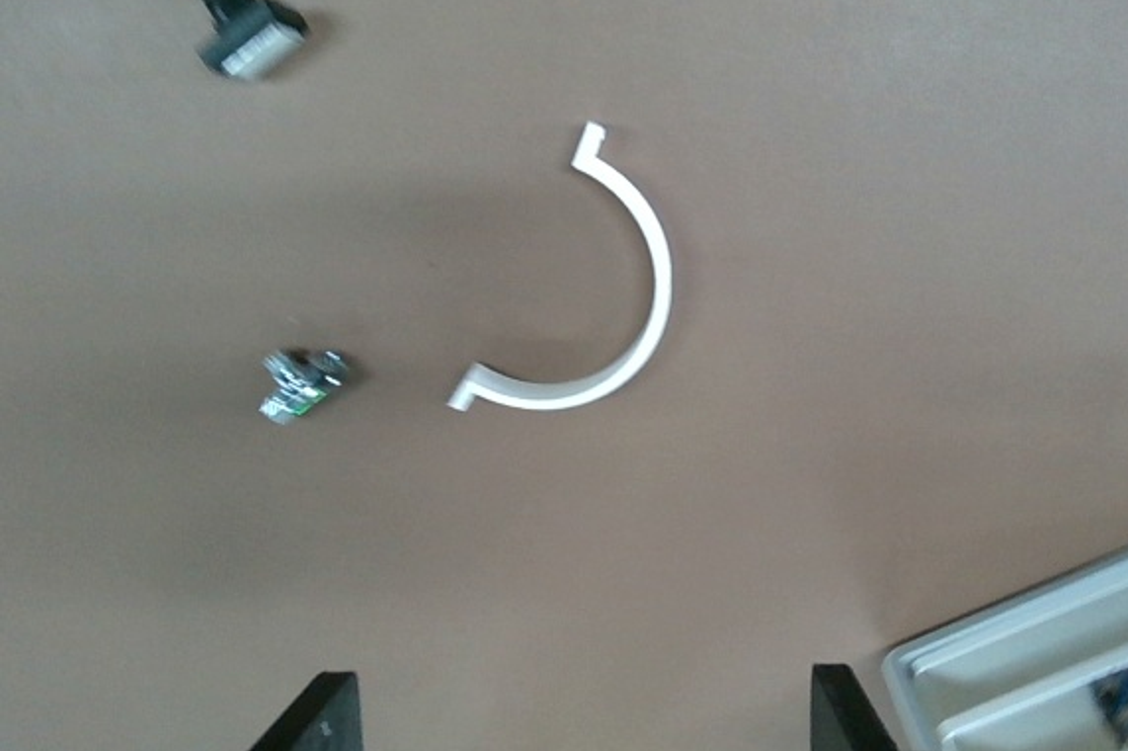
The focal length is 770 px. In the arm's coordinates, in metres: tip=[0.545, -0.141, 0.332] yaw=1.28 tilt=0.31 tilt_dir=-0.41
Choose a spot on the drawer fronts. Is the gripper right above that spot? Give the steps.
Drawer fronts: at (1107, 665)
Where the gripper would land: (638, 290)
Error right in the image ≈ 0.281 m
Error up in the image ≈ -0.211 m
Image right, in the arm's axes = (cos(yaw), sin(yaw)) = (cos(1.28), sin(1.28)) = (0.287, 0.958)
Image up, in the arm's axes = (-sin(yaw), cos(yaw)) = (-0.958, 0.287)
Move = error right · image right + error up · image up = 0.281 · (0.287, 0.958) + (-0.211) · (-0.958, 0.287) = (0.283, 0.209) m
Target = tip + move = (0.545, -0.141) + (0.283, 0.209) = (0.828, 0.068) m
Distance to move = √(0.283² + 0.209²) = 0.352 m
Lined up (within 0.02 m)? 0.352 ≥ 0.02, so no
